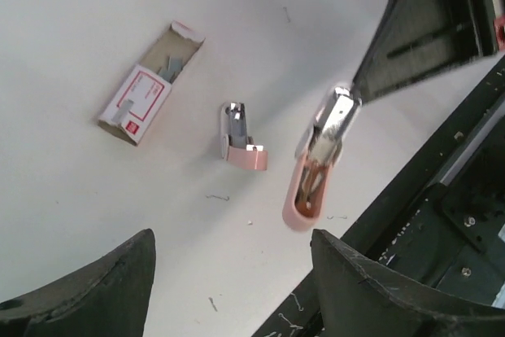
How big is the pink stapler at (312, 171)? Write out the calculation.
Physical size ~ 10.8 cm
Edges: (291, 228), (344, 86)
Size in pixels = sqrt((344 - 291)**2 + (228 - 86)**2) = 152 px
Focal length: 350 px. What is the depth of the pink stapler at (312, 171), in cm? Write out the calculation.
Depth = focal length * physical size / size in pixels = 350 * 10.8 / 152 = 24.9 cm
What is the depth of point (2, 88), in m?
0.30
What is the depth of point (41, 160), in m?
0.29
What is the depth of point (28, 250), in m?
0.27
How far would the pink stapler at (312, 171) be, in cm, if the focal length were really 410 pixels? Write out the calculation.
Depth = focal length * physical size / size in pixels = 410 * 10.8 / 152 = 29.1 cm
